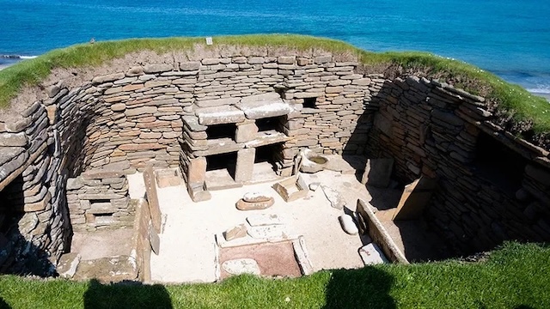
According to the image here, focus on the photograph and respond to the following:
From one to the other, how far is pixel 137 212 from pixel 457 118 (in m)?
7.37

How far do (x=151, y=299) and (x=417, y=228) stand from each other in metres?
7.08

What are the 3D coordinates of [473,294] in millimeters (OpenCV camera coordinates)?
(2443, 1733, 4633)

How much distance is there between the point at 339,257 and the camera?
826cm

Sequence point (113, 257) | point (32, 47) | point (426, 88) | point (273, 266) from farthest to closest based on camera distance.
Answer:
point (32, 47)
point (426, 88)
point (273, 266)
point (113, 257)

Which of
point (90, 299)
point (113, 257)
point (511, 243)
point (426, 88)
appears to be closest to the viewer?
point (90, 299)

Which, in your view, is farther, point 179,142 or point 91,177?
point 179,142

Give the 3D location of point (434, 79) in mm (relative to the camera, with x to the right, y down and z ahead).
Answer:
(4018, -1895, 9469)

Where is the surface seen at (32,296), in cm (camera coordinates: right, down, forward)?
(-280, 164, 433)

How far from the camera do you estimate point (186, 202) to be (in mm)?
9641

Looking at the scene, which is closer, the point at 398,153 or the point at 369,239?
the point at 369,239

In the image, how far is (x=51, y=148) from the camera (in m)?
7.18

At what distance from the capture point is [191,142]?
9.62 meters

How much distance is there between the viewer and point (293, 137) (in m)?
10.9

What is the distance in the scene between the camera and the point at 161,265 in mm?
7715

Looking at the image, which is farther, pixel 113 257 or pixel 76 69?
pixel 76 69

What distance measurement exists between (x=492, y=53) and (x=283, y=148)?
116ft

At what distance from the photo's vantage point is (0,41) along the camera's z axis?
30.7 metres

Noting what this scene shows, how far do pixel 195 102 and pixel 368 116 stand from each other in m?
5.27

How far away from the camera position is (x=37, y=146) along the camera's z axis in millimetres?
6570

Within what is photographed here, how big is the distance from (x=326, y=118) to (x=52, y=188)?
7394mm

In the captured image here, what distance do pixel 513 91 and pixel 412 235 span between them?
3.95 meters

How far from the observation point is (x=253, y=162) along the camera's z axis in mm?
10367
